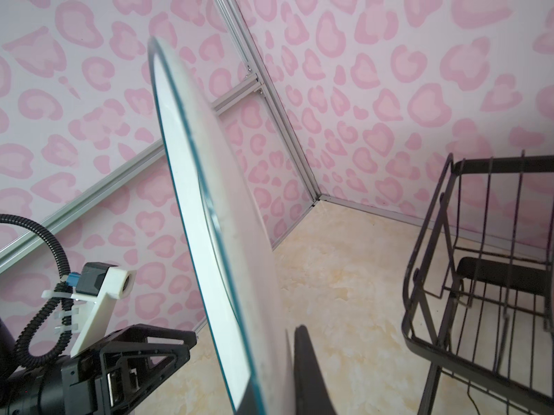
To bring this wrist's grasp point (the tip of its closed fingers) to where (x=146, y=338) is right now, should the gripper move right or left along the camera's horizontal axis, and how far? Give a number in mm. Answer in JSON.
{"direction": "left", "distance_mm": 165}

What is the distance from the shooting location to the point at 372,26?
1.244 feet

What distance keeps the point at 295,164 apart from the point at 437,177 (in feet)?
1.358

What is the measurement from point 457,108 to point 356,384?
44.1 centimetres

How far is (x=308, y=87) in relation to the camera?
56.1 centimetres

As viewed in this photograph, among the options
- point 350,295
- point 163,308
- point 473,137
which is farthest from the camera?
point 163,308

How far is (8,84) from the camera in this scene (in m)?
0.424

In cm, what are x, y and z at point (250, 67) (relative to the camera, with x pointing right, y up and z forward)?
(-7.1, 34.8, 62.2)

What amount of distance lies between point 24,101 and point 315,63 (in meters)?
0.561

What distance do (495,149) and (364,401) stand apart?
0.417 m

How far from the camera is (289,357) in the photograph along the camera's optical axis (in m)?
0.077

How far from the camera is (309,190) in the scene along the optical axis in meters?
0.811

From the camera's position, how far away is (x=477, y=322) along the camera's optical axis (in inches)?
13.55

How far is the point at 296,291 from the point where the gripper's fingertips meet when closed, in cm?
48.2

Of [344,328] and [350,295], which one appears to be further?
[350,295]

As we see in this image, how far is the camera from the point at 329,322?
46.1 centimetres

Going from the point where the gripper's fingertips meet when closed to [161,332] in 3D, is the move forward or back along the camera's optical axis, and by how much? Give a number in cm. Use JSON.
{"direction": "forward", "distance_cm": 20.2}

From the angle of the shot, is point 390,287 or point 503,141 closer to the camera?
point 503,141

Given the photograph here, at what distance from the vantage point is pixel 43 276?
50.3cm

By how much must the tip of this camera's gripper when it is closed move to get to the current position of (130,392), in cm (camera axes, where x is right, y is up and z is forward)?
(-14.8, -12.3, 14.1)

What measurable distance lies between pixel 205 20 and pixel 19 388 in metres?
0.672

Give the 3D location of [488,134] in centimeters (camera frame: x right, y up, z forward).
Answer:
(32.6, 10.6, 34.8)

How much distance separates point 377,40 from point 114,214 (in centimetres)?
63.0

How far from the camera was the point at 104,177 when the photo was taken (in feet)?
1.612

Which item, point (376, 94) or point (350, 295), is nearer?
point (376, 94)

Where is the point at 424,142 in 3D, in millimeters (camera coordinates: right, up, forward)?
(280, 115, 433)

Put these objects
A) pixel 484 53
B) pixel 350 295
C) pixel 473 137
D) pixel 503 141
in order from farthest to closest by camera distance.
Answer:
pixel 350 295 > pixel 473 137 > pixel 503 141 > pixel 484 53
